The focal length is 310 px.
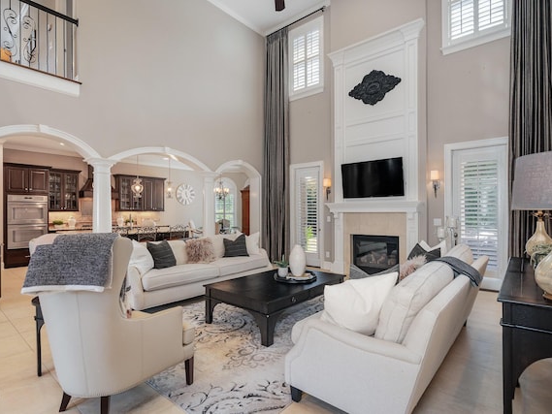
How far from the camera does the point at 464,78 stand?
533cm

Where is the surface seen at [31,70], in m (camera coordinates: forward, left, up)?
(4.58, 3.56, 1.99)

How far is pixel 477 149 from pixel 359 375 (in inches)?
194

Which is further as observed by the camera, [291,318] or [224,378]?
[291,318]

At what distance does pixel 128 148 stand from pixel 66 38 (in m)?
2.05

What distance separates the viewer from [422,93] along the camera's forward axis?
224 inches

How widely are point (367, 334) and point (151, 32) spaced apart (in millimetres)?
6477

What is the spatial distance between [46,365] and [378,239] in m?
5.39

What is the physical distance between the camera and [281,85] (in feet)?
25.5

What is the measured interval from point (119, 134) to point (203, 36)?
10.1ft

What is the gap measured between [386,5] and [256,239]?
5211 millimetres

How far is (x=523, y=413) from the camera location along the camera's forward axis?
6.62 feet

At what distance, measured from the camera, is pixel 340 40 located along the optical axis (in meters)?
6.71

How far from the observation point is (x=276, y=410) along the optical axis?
81.9 inches

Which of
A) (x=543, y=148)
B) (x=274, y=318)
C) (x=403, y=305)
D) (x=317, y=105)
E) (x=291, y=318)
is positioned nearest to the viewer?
(x=403, y=305)

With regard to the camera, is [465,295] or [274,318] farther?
[274,318]

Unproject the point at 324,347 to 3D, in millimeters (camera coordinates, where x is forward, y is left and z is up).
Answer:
(1891, -293, -848)

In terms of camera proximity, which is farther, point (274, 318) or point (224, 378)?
point (274, 318)

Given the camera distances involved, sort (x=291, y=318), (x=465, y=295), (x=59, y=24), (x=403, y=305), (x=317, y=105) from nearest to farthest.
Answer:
(x=403, y=305) → (x=465, y=295) → (x=291, y=318) → (x=59, y=24) → (x=317, y=105)

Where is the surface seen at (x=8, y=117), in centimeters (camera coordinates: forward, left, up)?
(438, 373, 124)

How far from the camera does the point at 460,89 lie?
5354mm

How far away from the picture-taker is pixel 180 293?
4358 mm

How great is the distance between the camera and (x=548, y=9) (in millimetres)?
4462
